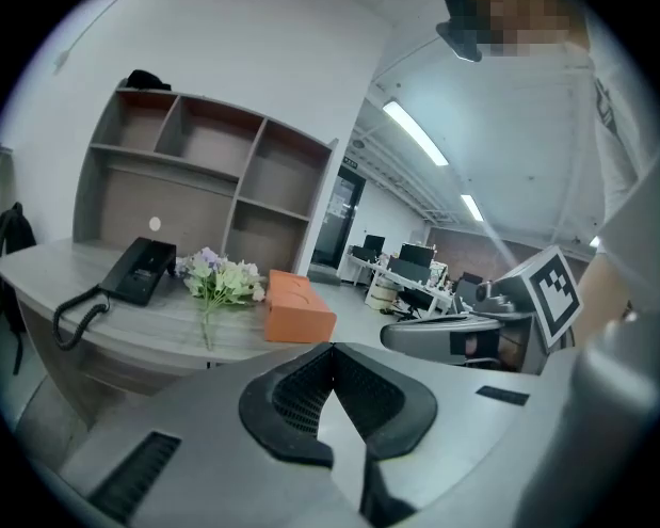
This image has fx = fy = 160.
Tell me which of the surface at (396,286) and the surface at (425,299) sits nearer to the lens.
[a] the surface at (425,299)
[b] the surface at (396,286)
a
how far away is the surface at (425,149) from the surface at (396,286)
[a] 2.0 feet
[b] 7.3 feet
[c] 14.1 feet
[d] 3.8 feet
b
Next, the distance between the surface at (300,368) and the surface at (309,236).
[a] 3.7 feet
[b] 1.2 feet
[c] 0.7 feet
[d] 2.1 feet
d
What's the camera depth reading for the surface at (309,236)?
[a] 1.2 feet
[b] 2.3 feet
b
